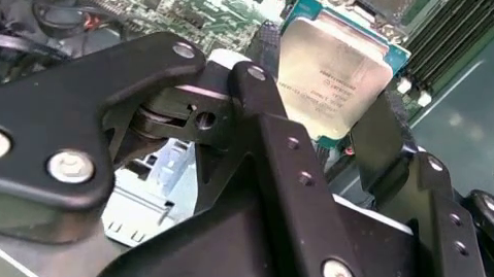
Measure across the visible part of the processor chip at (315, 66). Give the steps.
Real size ≈ 4.2 cm
Opposite edges: (278, 43), (372, 102)
Size in pixels = √((372 - 278)² + (102 - 43)²) = 111 px
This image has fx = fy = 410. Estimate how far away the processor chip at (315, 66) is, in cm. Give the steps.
Distance from the camera = focal length · real size / size in pixels = 410 · 4.2 / 111 = 15.5 cm
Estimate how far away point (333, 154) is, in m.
0.39
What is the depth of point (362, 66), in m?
0.14
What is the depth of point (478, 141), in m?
0.26
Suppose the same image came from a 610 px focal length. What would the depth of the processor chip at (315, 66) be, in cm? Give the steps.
Distance from the camera = focal length · real size / size in pixels = 610 · 4.2 / 111 = 23.1 cm
